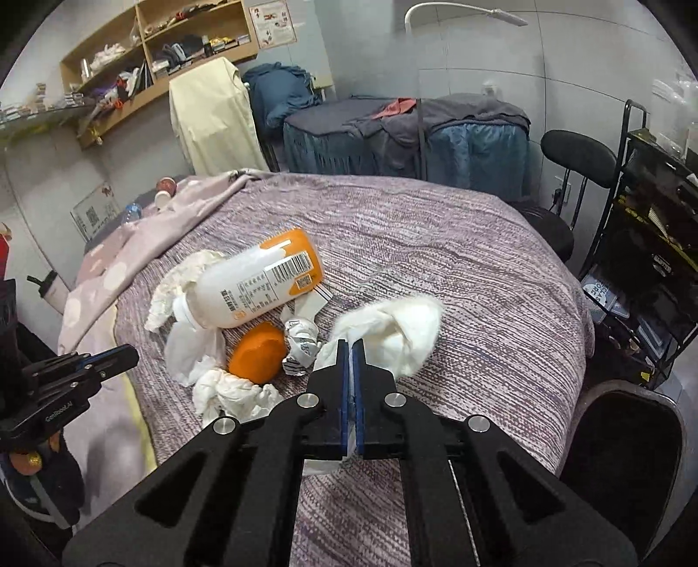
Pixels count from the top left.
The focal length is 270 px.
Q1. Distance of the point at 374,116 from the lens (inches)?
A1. 30.1 inches

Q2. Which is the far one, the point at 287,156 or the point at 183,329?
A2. The point at 287,156

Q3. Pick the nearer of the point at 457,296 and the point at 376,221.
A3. The point at 457,296

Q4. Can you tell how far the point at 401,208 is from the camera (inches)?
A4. 12.0 inches

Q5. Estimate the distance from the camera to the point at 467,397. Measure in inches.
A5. 5.6 inches

